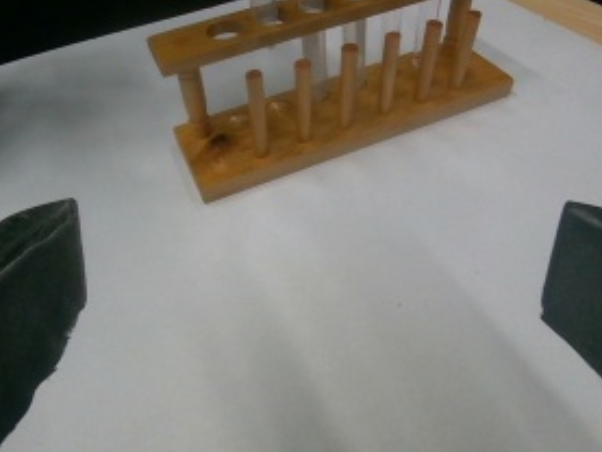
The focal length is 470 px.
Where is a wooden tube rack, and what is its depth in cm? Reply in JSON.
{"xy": [246, 144], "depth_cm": 31.4}
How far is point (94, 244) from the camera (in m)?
0.285
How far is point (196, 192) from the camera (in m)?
0.308
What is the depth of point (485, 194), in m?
0.285
